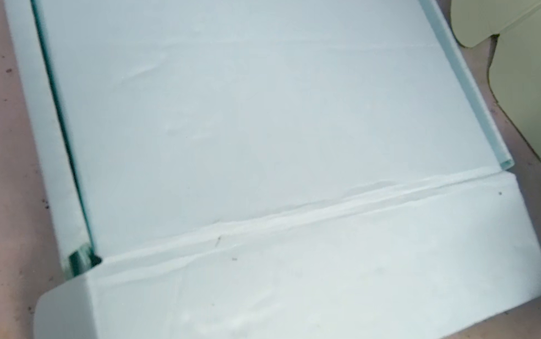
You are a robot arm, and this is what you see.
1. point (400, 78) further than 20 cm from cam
No
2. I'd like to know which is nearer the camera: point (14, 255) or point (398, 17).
Point (14, 255)
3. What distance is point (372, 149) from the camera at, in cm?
12.8 cm
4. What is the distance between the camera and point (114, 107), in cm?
9.4 cm
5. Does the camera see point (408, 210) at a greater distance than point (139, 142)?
Yes
